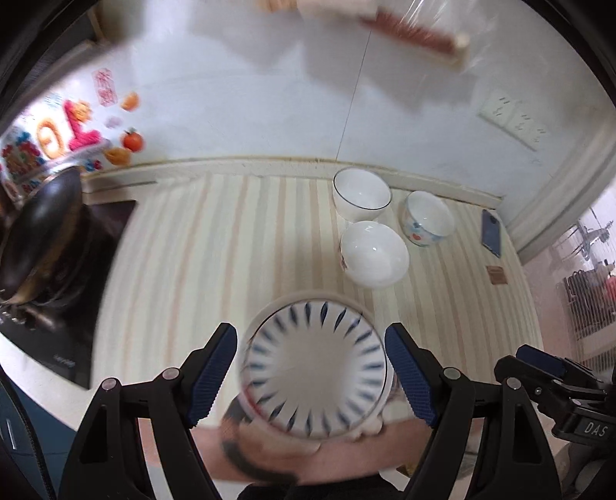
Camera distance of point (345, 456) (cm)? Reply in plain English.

Somewhere near 25.1 centimeters.

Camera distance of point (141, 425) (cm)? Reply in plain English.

Somewhere near 22.1 centimeters.

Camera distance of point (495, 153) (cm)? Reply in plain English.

Somewhere near 40.9 centimeters.

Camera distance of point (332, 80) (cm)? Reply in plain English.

Somewhere near 31.5 centimeters.

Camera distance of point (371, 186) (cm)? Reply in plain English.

Somewhere near 46.4 centimeters.

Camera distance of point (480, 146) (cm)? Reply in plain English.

Somewhere near 40.3 centimeters.

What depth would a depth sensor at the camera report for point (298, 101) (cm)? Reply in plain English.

35.2 centimeters, roughly.

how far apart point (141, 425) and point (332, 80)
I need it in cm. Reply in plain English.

About 64.1 centimeters, straight-line.

